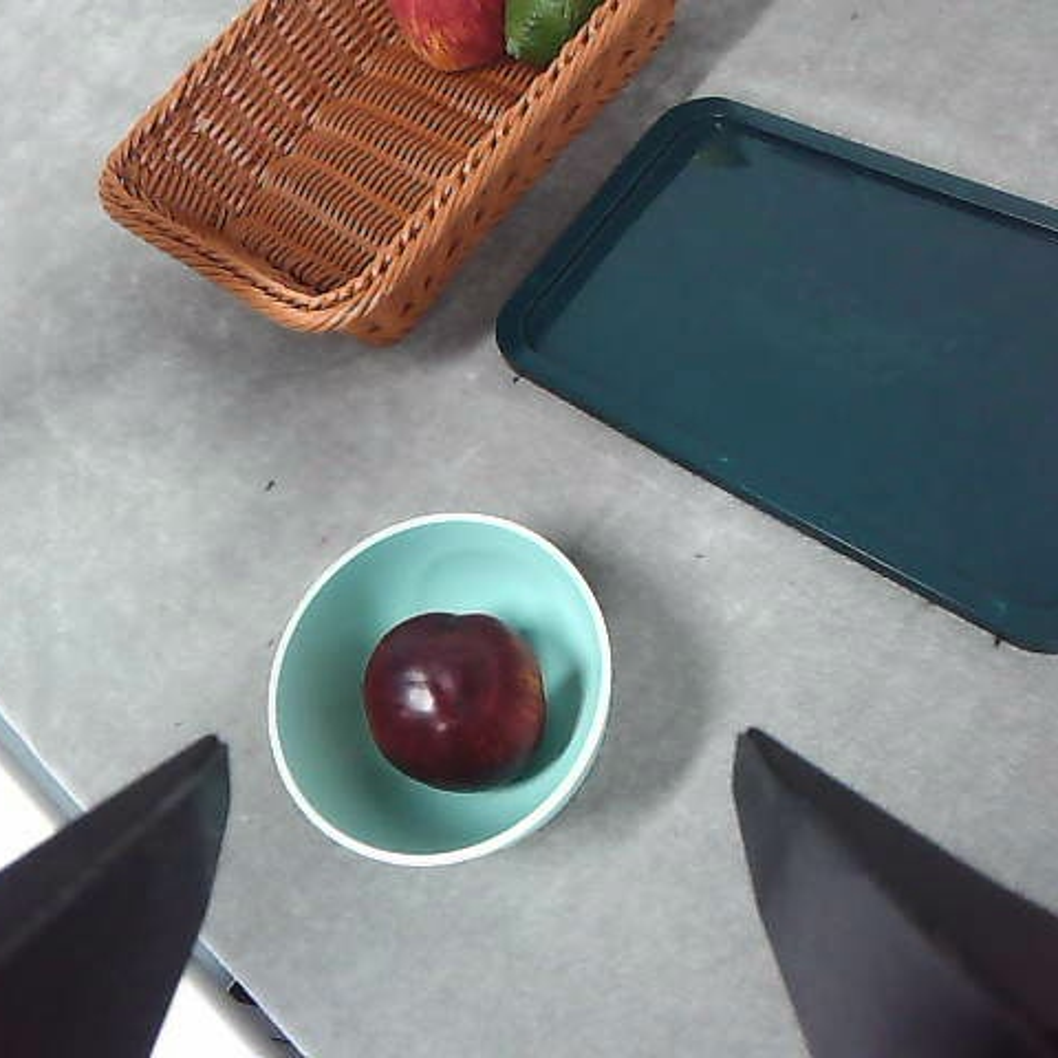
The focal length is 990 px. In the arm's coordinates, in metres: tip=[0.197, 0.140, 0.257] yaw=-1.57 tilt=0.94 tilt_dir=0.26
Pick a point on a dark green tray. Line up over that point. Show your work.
Dark green tray: at (862, 364)
Where the gripper would land: (721, 974)
Offset right in the image: about 0.080 m
Offset up in the image: about 0.214 m
Image right, in the arm's axes = (cos(yaw), sin(yaw)) = (cos(-1.57), sin(-1.57)) = (0.001, -1.000)
Image up, in the arm's axes = (-sin(yaw), cos(yaw)) = (1.000, 0.001)
Move = offset right * image right + offset up * image up = 0.080 * (0.001, -1.000) + 0.214 * (1.000, 0.001) = (0.214, -0.080) m
Goal = tip + move = (0.197, 0.140) + (0.214, -0.080) = (0.411, 0.060) m
Length of the move = sqrt(0.214^2 + (-0.080)^2) = 0.228 m
Lined up to begin with (within 0.02 m)? 0.228 >= 0.02, so no
